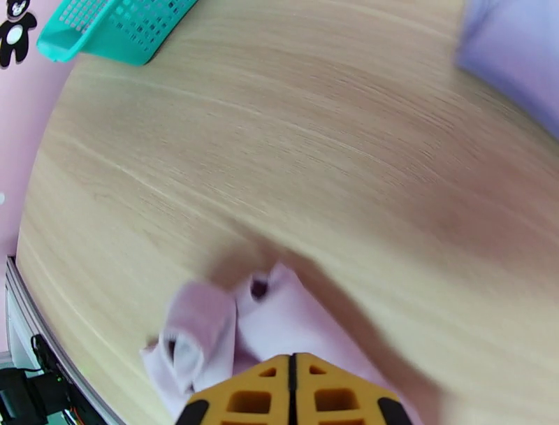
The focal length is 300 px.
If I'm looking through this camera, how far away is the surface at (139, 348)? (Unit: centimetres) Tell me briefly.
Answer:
Roughly 23.4 centimetres.
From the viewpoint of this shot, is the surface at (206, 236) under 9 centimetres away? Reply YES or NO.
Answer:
NO
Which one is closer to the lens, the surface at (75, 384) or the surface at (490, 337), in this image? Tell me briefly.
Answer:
The surface at (490, 337) is nearer.
